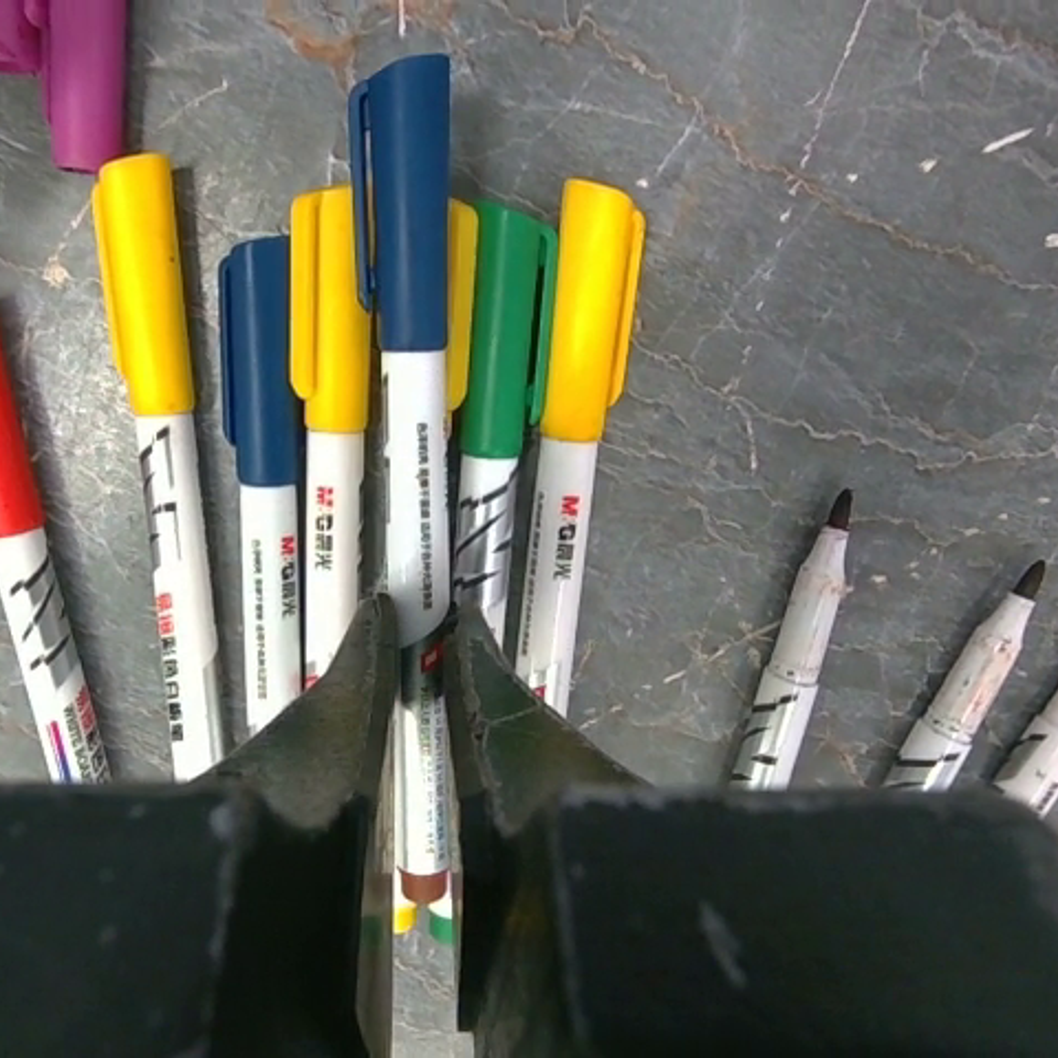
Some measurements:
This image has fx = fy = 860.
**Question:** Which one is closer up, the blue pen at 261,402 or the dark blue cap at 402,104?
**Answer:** For the blue pen at 261,402 versus the dark blue cap at 402,104, closer to the camera is the dark blue cap.

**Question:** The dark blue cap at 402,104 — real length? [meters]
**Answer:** The estimated length of the dark blue cap at 402,104 is 0.04 m.

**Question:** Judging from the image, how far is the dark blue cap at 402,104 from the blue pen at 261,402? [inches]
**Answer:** Going straight from the dark blue cap at 402,104 to the blue pen at 261,402 covers 2 in.

